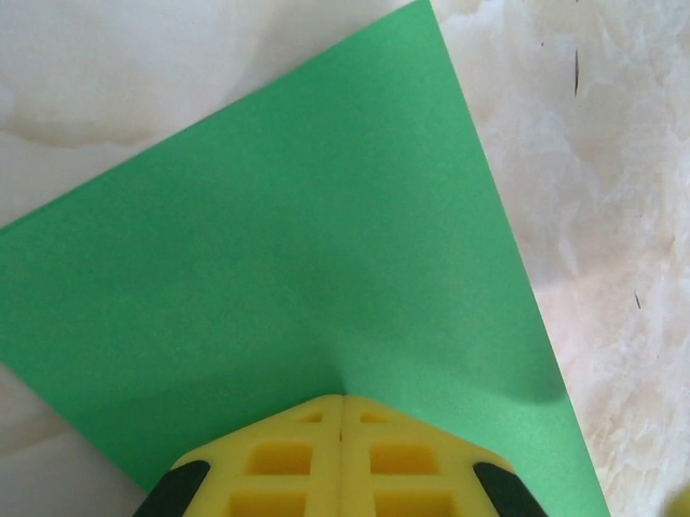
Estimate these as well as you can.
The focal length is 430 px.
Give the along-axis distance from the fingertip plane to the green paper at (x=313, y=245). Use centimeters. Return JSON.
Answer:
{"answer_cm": 0.7}
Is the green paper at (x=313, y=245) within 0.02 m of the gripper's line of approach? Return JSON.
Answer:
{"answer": false}
